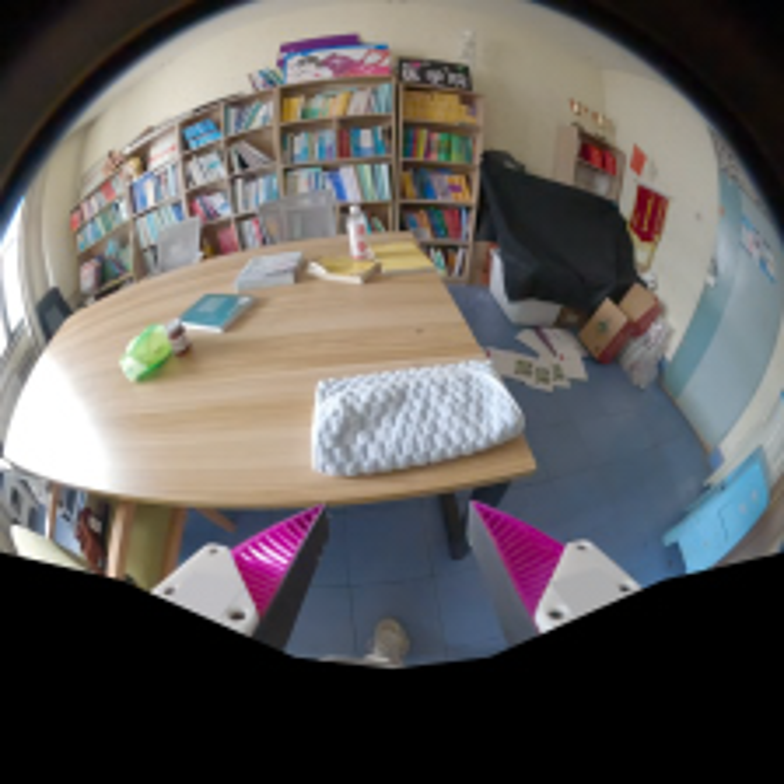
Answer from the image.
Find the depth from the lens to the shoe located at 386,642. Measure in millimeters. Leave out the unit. 666
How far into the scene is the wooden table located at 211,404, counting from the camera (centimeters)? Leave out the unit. 57
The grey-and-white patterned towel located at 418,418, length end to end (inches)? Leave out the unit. 13
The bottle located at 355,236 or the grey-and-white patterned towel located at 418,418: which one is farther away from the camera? bottle
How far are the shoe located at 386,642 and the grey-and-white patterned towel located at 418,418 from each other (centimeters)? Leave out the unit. 72
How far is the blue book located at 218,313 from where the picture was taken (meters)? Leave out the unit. 0.79
